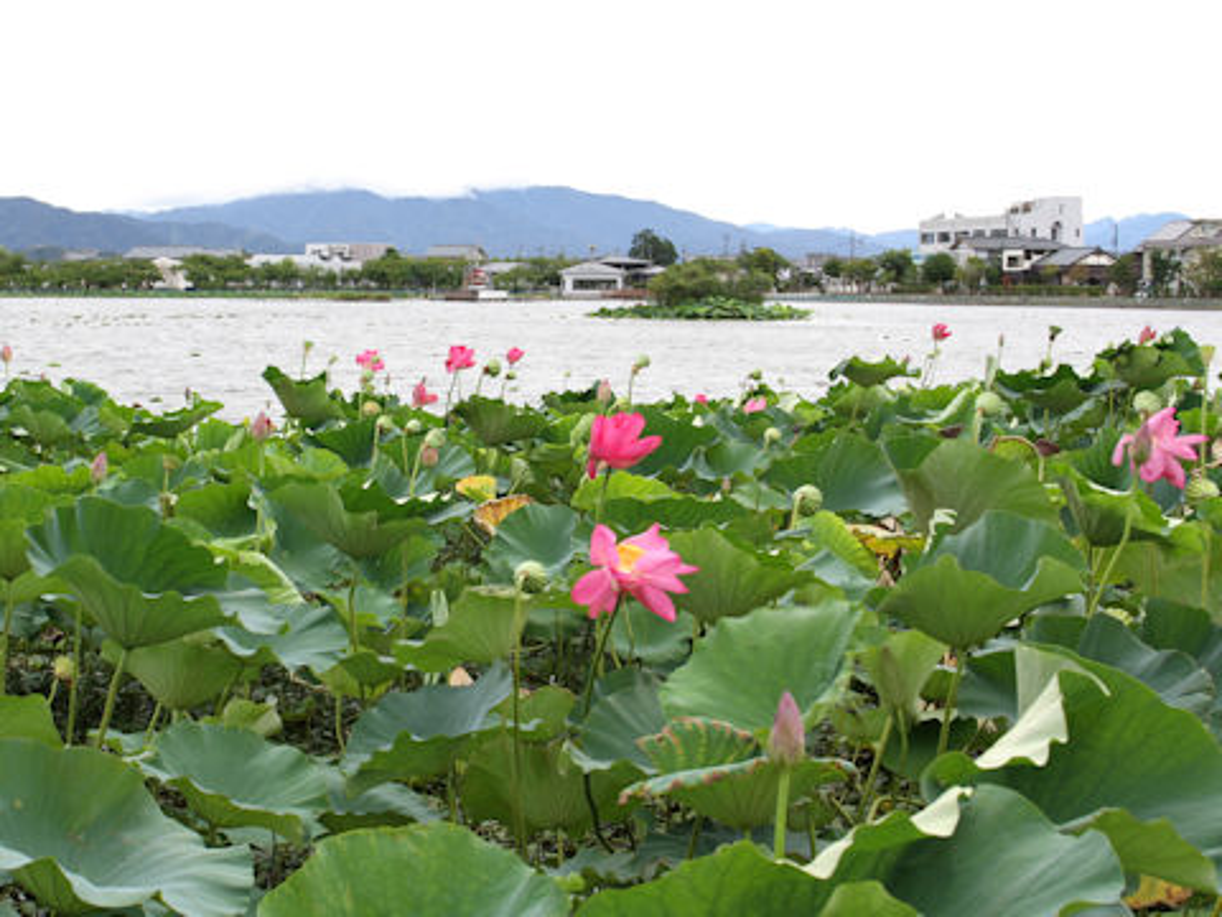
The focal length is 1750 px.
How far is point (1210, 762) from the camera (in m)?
2.57
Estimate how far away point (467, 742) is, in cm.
312.9
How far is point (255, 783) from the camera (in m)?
3.15
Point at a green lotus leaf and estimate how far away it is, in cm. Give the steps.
Position in the image: (986, 579)
Edge pixels: (882, 612), (1073, 546)
Size in the image = √((1073 - 882)² + (612 - 546)²) = 202 px
Physical size ≈ 35.7 cm
Distance = focal length × physical size / size in the image = 1750 × 35.7 / 202 = 309.3 cm
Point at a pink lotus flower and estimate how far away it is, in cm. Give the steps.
Position in the image: (632, 574)
Edge pixels: (579, 579), (696, 571)
Size in the image = √((696 - 579)² + (579 - 571)²) = 117 px
Physical size ≈ 19.1 cm
Distance = focal length × physical size / size in the image = 1750 × 19.1 / 117 = 285.7 cm
